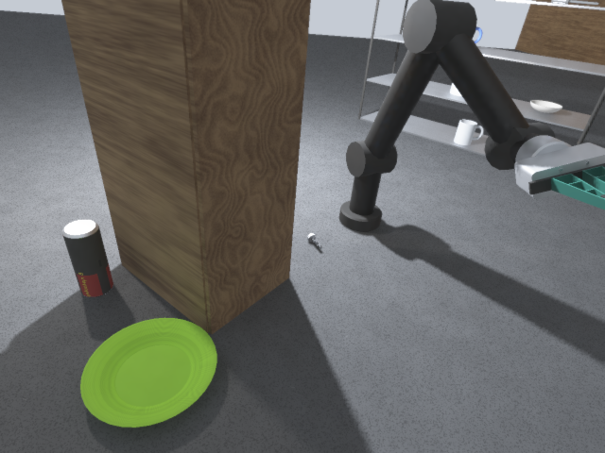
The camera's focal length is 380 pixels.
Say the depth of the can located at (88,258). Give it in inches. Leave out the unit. 24.4
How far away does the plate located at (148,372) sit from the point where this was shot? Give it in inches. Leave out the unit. 21.6
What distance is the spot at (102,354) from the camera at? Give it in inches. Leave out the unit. 21.7
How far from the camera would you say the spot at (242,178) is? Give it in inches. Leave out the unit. 20.9
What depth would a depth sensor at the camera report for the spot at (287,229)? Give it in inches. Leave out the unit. 26.7
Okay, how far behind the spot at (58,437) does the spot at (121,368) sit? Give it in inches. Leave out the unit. 3.2
